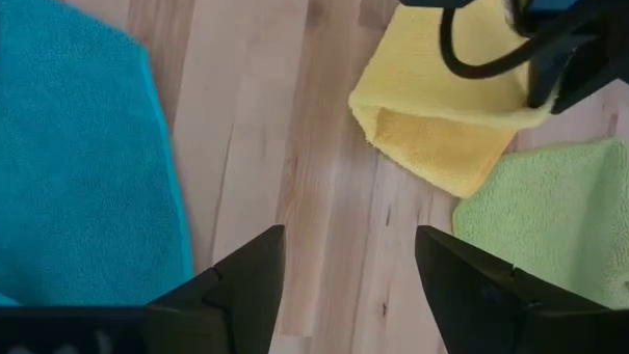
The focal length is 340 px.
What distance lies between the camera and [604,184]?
1.013 ft

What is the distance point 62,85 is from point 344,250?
0.244m

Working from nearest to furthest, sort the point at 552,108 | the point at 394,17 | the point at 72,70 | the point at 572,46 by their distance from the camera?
the point at 572,46 → the point at 552,108 → the point at 72,70 → the point at 394,17

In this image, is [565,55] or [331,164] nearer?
[565,55]

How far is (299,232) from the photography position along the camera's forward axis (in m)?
0.270

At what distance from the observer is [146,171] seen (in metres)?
0.252

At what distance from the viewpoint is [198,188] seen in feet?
0.854

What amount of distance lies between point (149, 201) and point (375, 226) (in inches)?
7.01

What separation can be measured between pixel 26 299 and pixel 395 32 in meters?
0.342

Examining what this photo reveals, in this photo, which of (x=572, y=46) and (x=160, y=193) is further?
(x=160, y=193)

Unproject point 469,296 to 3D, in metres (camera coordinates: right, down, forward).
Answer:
(0.035, 0.027, 0.074)

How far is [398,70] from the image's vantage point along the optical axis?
10.16 inches

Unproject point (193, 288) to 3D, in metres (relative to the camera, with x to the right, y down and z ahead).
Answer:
(-0.023, 0.021, 0.065)

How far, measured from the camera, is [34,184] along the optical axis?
0.797 ft

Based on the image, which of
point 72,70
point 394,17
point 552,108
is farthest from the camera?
point 394,17

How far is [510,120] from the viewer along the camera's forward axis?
0.207 m

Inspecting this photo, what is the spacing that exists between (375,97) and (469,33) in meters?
0.111

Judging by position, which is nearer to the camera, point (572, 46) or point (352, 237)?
point (572, 46)

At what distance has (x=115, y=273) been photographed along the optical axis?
24.8 centimetres

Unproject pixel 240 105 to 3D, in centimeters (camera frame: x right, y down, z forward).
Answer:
(-5.8, -5.6, 26.6)

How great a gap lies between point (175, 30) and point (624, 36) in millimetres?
277

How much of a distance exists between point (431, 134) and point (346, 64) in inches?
3.62

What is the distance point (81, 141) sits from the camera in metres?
0.247
